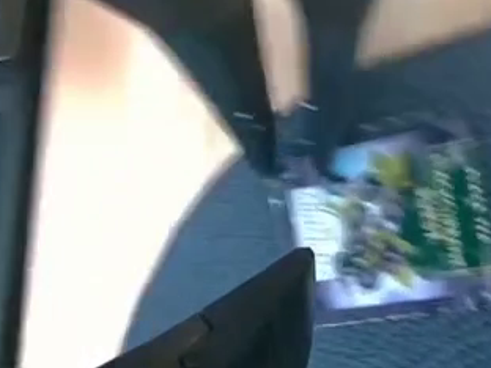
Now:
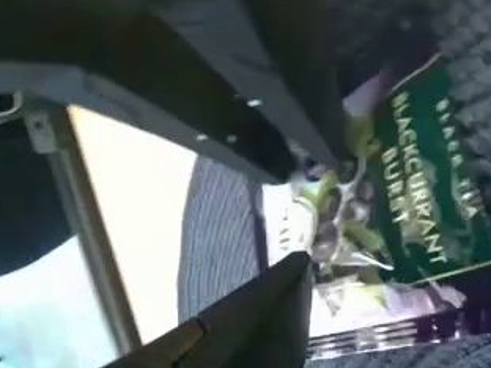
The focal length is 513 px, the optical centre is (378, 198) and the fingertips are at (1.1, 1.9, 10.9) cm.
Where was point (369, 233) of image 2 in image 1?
[399, 241]
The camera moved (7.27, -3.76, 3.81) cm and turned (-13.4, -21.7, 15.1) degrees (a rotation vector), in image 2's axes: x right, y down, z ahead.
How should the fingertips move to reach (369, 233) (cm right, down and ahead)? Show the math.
Same point in image 1: (399, 241)
Lens distortion: small
Without the rotation = (399, 241) rotated by (13.4, 21.7, -15.1) degrees = (602, 83)
Parallax in x = 602 - 369 = 233 px
Pixels from centre = 602 - 378 = 224 px
Depth = (focal length * move right - pixels from centre * move ahead) / parallax = (513 * 7.27 - 224 * 3.81) / 233 = (3729.51 - 853.44) / 233 = 2876.07 / 233 = 12.3 cm
Right of the camera = (x - centre x) * depth / focal length = (369 - 378) * 12.3 / 513 = -0.2 cm
Down from the camera = (y - centre y) * depth / focal length = (233 - 198) * 12.3 / 513 = 0.8 cm
Offset = (right, down, depth) - fingertips = (-0.2, 0.8, 12.3) - (1.1, 1.9, 10.9) = (-1.3, -1.1, 1.4) cm
Between the fingers? no
